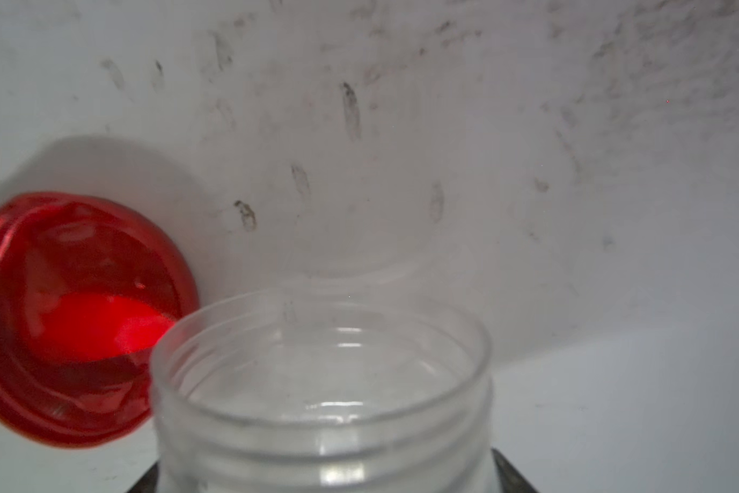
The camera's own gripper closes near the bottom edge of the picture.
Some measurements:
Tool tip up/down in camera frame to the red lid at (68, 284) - Up.
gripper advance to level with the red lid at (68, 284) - 0.026 m.
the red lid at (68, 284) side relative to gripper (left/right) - Left.
